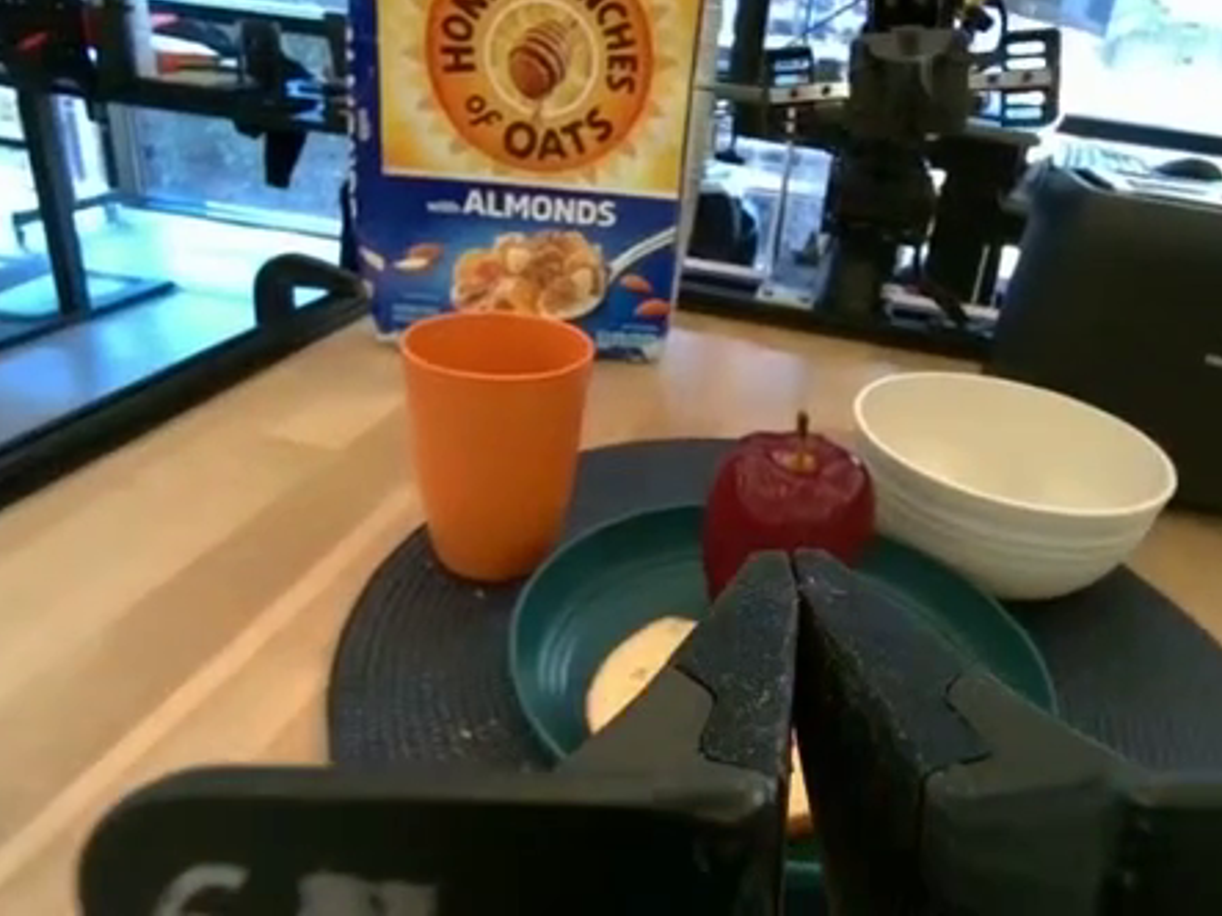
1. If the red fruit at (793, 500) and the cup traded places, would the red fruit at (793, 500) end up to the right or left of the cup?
left
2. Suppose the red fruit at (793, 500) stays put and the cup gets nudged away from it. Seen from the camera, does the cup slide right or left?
left
